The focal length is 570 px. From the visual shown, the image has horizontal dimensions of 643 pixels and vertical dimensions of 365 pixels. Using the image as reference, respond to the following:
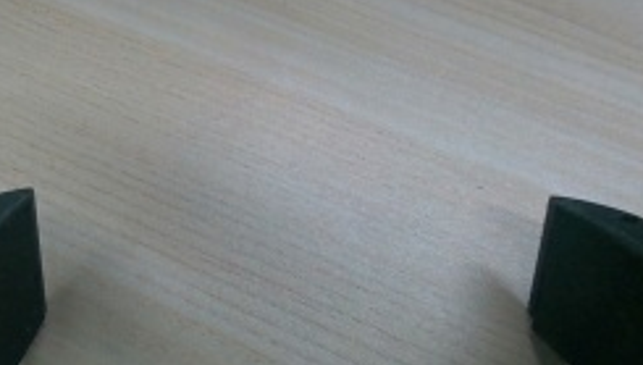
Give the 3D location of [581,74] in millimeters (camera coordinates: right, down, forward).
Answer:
(62, -26, 149)

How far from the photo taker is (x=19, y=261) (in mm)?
75

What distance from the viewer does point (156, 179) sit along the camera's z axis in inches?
4.65

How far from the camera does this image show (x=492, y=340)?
0.11m

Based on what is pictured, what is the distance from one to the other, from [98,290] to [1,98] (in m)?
0.05

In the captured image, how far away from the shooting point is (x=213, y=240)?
11.4 centimetres

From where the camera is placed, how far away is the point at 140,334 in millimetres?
102

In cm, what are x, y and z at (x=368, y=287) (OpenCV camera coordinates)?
(0.9, 2.0, 11.4)

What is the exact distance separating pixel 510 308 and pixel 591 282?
0.03 metres

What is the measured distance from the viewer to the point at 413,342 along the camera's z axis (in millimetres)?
110

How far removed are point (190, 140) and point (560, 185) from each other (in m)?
0.08

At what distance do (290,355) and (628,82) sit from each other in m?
0.11

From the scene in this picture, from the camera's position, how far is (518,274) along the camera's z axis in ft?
0.39

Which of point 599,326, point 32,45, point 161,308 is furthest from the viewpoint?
point 32,45

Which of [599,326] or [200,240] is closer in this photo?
[599,326]

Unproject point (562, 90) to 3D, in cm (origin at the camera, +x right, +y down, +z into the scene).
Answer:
(5.6, -2.2, 14.6)

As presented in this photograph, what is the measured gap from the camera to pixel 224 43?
0.14 m

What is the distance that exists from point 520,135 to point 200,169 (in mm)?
73

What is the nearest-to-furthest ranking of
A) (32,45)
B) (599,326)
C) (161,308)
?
1. (599,326)
2. (161,308)
3. (32,45)

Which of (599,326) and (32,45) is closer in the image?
(599,326)

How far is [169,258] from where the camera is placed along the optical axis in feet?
0.36

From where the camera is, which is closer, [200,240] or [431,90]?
[200,240]
